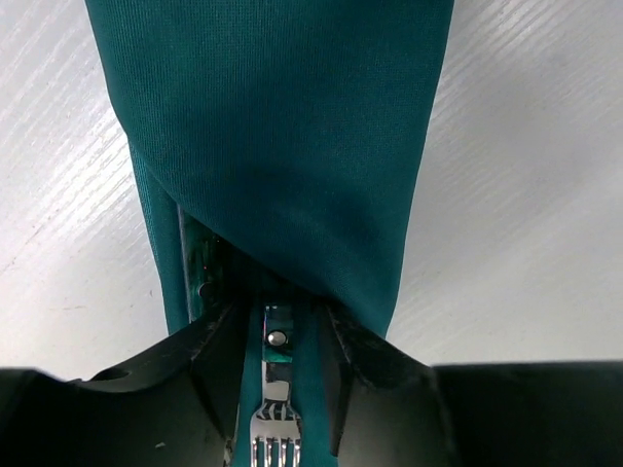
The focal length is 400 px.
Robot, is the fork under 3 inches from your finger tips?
yes
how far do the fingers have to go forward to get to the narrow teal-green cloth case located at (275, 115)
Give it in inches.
0.7 inches
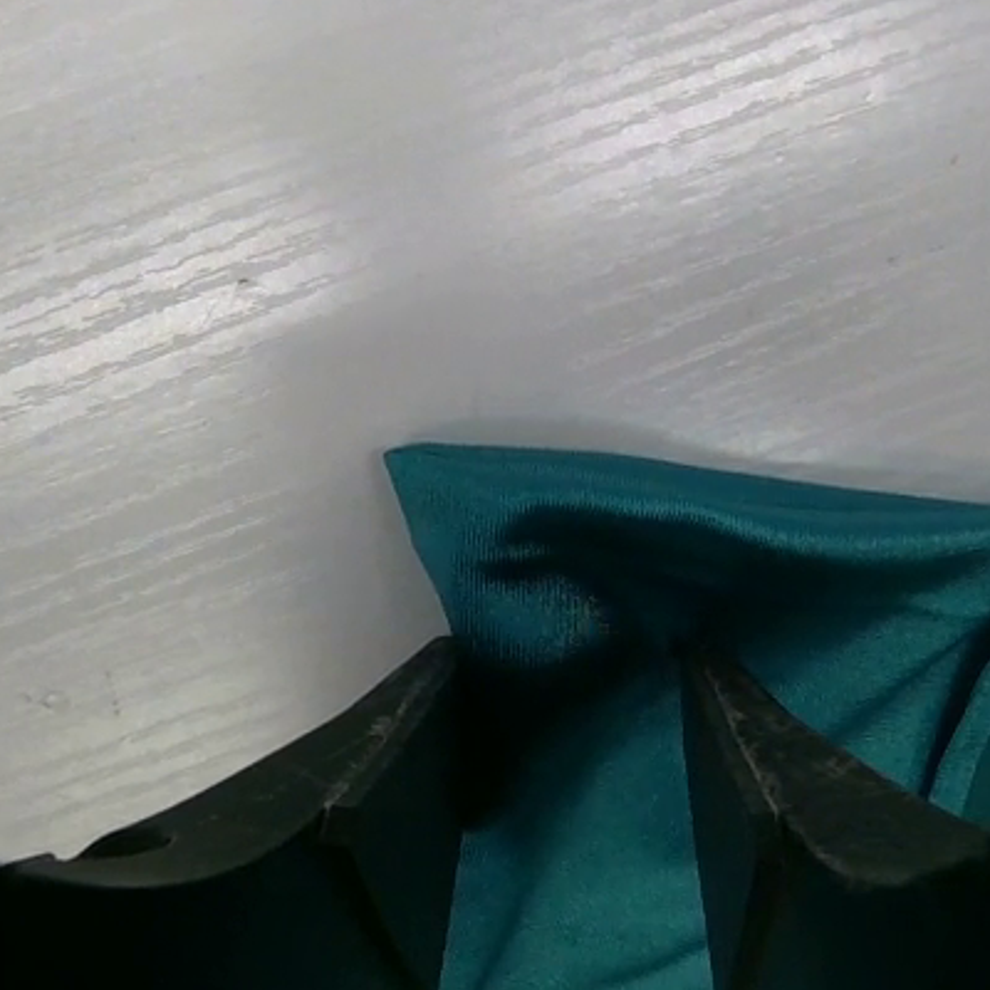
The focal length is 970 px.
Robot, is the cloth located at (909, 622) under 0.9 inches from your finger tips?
no
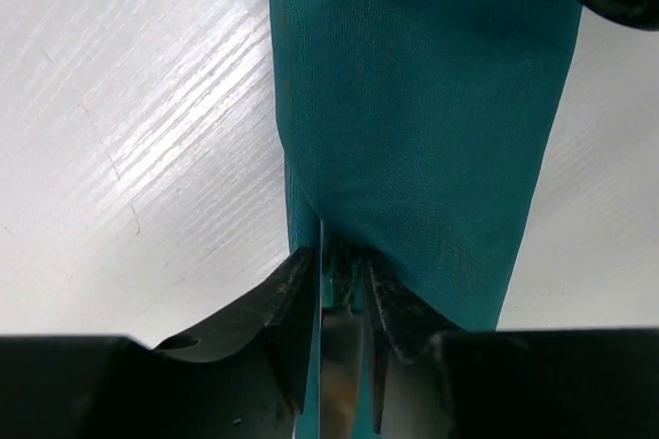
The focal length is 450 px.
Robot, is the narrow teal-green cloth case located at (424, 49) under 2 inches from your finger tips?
no
